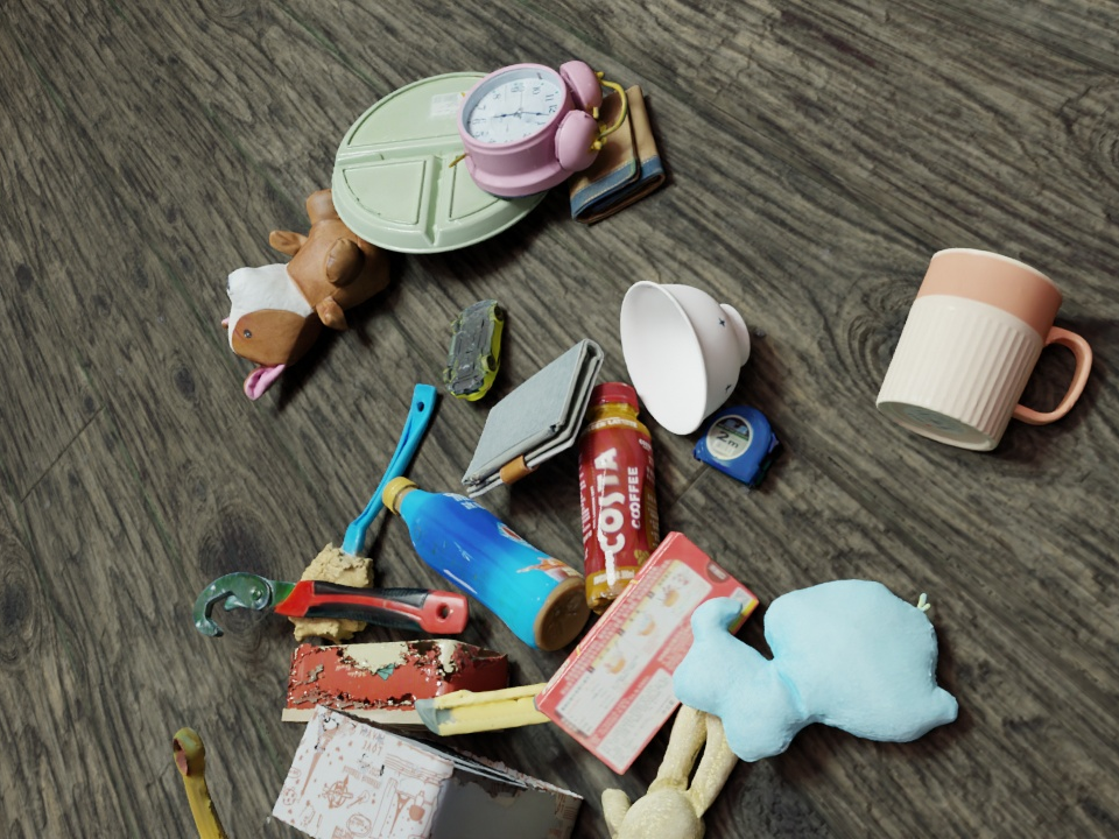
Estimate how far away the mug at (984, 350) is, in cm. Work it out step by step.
Edges: (1029, 265), (959, 448)
True span ~ 12.5 cm
Span in the image = sqrt((1029 - 959)**2 + (448 - 265)**2) = 196 px
Focal length ~ 1070 px
Depth = focal length * true span / span in the image = 1070 * 12.5 / 196 = 68.2 cm
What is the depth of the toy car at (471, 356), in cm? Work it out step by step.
Edges: (487, 299), (467, 401)
True span ~ 9.3 cm
Span in the image = sqrt((487 - 467)**2 + (401 - 299)**2) = 104 px
Depth = focal length * true span / span in the image = 1070 * 9.3 / 104 = 95.7 cm
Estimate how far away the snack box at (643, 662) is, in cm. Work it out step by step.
Edges: (717, 563), (575, 739)
True span ~ 15.4 cm
Span in the image = sqrt((717 - 575)**2 + (739 - 563)**2) = 226 px
Depth = focal length * true span / span in the image = 1070 * 15.4 / 226 = 72.9 cm
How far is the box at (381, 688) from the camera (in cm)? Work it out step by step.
Edges: (287, 683), (509, 683)
True span ~ 17.2 cm
Span in the image = 509 - 287 = 222 px
Depth = focal length * true span / span in the image = 1070 * 17.2 / 222 = 82.9 cm
